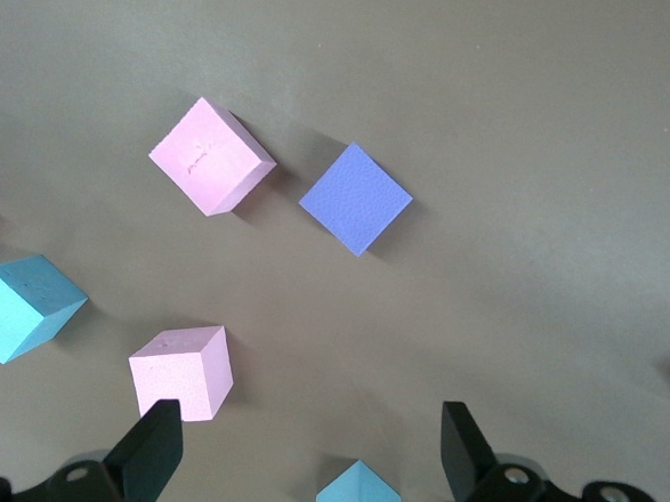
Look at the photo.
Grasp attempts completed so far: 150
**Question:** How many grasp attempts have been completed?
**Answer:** 150 grasp attempts

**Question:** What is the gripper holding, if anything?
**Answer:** Nothing

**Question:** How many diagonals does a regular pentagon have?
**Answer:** Five

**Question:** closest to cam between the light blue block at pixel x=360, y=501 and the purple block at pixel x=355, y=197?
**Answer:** the purple block

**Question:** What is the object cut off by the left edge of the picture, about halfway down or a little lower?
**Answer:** A light blue block

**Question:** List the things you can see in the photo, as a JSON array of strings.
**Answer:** ["pink block", "pink block", "blue block", "light blue block", "light blue block", "black gripper fingers", "grey surface"]

